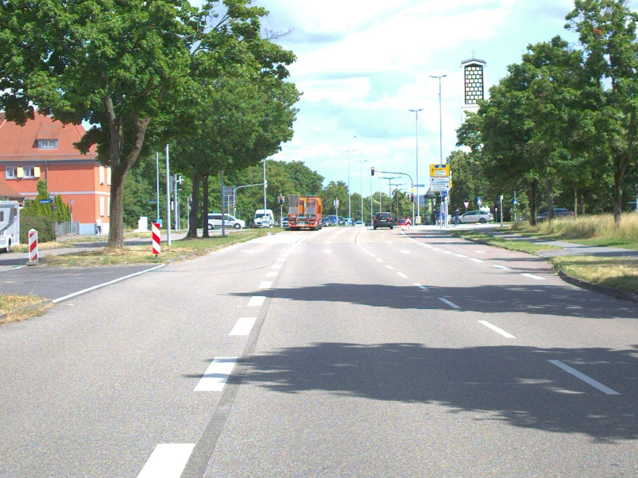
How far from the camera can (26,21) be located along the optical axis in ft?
156

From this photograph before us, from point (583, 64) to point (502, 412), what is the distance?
67286 mm

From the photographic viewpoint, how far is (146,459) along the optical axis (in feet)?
30.3

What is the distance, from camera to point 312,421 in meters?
11.1

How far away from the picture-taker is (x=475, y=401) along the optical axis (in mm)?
12182

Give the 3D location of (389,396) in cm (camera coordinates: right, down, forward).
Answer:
(63, 140, 1251)

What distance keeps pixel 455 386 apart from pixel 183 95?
35449 mm

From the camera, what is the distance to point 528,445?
9.90 meters

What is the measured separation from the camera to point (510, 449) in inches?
384

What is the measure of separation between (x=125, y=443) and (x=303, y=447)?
1.27 metres

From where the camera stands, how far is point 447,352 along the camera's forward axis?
659 inches

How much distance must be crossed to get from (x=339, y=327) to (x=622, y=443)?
1009 cm

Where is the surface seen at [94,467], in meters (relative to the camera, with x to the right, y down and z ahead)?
(-1.43, 1.45, 8.99)

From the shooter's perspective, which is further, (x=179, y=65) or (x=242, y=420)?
(x=179, y=65)

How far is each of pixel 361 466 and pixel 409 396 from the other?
11.8 ft

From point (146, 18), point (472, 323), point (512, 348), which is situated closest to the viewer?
point (512, 348)

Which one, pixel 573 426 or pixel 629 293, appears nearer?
pixel 573 426

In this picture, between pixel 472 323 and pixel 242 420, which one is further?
pixel 472 323

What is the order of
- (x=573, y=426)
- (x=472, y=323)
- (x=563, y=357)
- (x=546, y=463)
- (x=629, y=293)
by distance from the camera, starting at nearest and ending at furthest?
(x=546, y=463) < (x=573, y=426) < (x=563, y=357) < (x=472, y=323) < (x=629, y=293)

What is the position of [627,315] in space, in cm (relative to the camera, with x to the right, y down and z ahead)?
(505, 125, 2310)

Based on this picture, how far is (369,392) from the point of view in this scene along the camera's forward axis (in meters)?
12.9

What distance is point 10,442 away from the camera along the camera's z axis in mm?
9935

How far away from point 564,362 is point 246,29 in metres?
39.5
